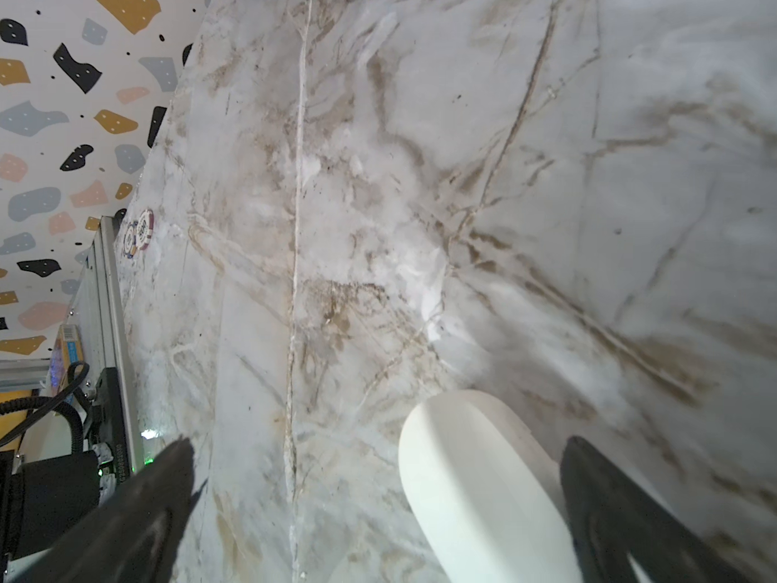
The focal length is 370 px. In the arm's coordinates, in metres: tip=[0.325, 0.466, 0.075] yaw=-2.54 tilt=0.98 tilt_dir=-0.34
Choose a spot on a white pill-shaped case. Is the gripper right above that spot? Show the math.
White pill-shaped case: pixel (475, 494)
Spot straight below the gripper: (433, 444)
Gap right in the picture ~ 0.013 m
Gap up in the picture ~ -0.011 m
Picture right, in the arm's axes = (cos(yaw), sin(yaw)) = (cos(-2.54), sin(-2.54)) = (-0.824, -0.566)
Picture up, in the arm's axes = (-sin(yaw), cos(yaw)) = (0.566, -0.824)
Move = gap right * picture right + gap up * picture up = 0.013 * (-0.824, -0.566) + (-0.011) * (0.566, -0.824) = (-0.017, 0.002) m
Target = tip + move = (0.325, 0.466) + (-0.017, 0.002) = (0.308, 0.468) m
Distance to move = sqrt((-0.017)**2 + 0.002**2) = 0.017 m
Lined up (within 0.02 m)? 0.017 < 0.02, so yes
